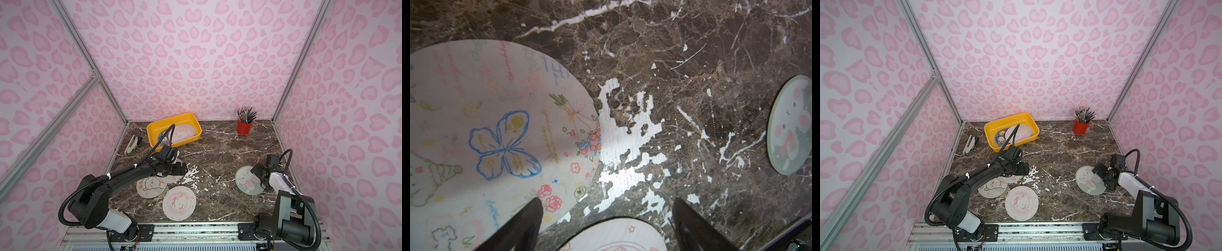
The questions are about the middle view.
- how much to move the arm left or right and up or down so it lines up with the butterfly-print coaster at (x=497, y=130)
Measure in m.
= left by 0.096; up by 0.029
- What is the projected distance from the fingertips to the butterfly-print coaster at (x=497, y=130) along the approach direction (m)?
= 0.044
